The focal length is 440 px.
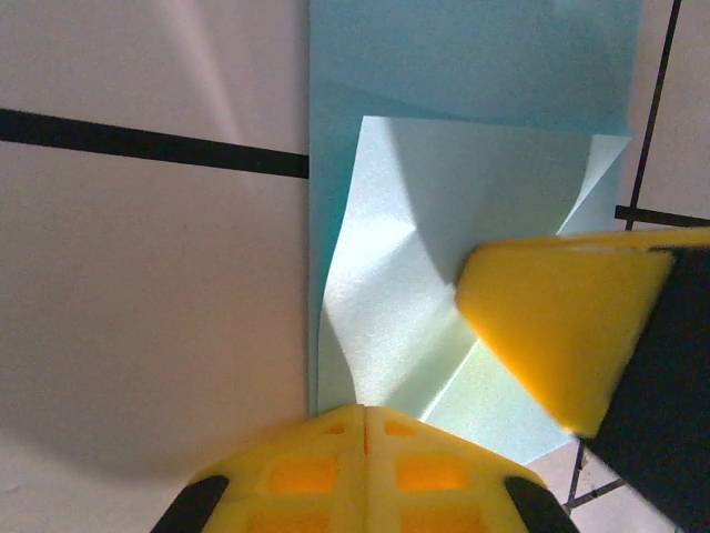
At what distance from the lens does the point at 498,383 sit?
11.6 cm

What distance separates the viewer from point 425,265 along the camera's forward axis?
0.312 ft

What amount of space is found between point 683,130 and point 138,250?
16.2 centimetres

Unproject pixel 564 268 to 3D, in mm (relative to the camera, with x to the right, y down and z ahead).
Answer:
(38, 0, 78)

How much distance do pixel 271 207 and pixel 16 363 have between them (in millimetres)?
43

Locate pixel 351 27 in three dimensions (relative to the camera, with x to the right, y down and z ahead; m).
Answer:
(0.000, -0.042, 0.076)

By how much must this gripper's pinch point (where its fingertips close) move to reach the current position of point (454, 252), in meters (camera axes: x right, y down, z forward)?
(0.021, -0.038, 0.005)

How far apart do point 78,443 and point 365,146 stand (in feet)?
0.225

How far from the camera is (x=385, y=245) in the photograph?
3.50 inches

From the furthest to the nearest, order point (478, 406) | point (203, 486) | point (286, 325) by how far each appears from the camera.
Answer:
point (478, 406) > point (286, 325) > point (203, 486)

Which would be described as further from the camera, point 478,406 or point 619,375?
point 478,406

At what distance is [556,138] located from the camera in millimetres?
109

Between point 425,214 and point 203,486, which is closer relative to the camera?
point 203,486

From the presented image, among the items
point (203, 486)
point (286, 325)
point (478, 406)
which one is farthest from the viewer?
point (478, 406)

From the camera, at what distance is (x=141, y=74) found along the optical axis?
6.2 cm

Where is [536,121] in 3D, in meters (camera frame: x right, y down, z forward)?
(0.044, -0.035, 0.104)

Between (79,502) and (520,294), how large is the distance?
8.4 cm

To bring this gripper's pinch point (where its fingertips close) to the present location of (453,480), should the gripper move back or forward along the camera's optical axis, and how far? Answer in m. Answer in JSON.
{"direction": "back", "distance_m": 0.024}

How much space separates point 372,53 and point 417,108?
1.4 cm

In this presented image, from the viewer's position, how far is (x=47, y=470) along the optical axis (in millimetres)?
66

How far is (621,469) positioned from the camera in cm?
7.0

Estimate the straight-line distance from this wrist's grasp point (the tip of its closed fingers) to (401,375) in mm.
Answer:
15

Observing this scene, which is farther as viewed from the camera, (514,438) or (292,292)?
(514,438)

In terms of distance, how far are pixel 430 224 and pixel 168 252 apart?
5.2 centimetres

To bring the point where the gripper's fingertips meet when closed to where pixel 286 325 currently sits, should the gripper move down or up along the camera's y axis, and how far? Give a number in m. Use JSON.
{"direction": "up", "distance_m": 0.024}

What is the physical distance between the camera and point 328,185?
80mm

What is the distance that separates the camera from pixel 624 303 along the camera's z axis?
6.9 cm
